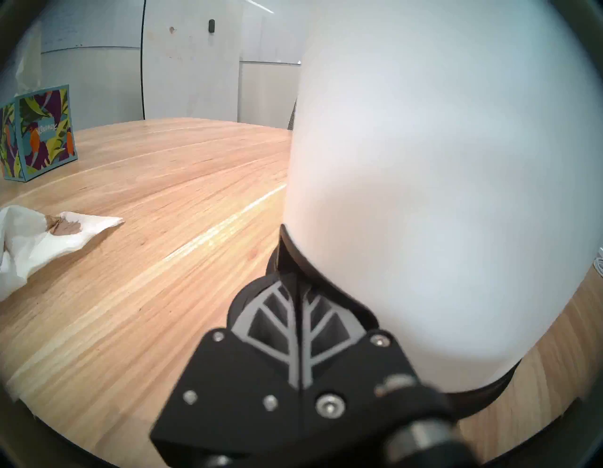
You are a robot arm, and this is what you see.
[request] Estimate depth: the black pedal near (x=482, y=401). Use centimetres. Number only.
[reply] 8.1
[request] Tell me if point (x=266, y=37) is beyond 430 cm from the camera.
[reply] No
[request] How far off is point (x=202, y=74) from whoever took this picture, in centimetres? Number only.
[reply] 202.6
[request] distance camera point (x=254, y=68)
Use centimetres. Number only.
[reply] 253.0
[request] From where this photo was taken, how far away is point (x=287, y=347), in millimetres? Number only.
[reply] 71
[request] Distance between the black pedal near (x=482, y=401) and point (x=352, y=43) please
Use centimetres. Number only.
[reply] 15.7
